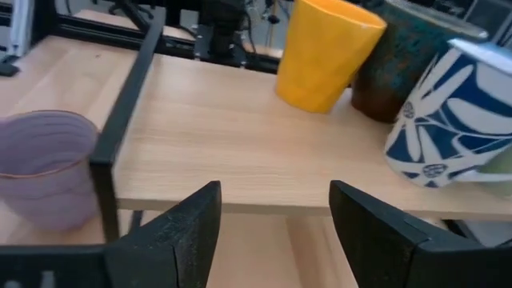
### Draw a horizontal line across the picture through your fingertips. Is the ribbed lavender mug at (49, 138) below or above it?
above

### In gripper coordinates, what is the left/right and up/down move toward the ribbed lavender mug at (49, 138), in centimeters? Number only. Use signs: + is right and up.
[-21.3, -2.8]

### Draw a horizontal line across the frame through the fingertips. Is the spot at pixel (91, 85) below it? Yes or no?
no

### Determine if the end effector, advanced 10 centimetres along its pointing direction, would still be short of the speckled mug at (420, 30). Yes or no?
yes

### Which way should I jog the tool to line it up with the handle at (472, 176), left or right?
right

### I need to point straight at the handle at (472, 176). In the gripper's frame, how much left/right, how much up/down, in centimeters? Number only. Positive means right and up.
[17.3, -4.5]

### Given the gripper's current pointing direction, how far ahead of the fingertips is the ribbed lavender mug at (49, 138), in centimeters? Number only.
14.2

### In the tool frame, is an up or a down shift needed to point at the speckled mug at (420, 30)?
up

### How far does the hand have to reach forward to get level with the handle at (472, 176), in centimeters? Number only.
9.8

